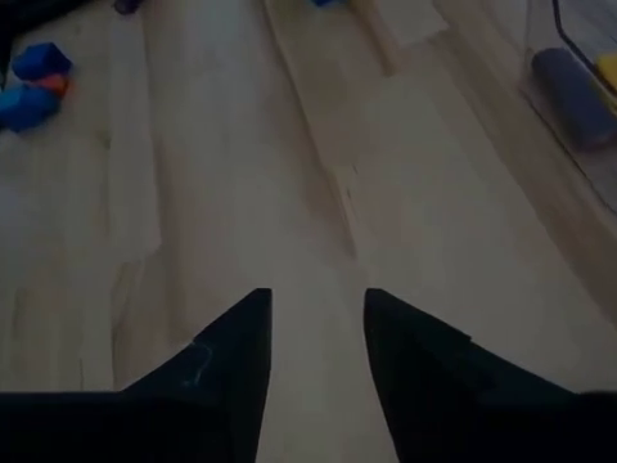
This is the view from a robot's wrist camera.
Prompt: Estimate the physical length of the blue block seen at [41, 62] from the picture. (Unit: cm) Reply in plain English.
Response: Best guess, 6.0 cm.

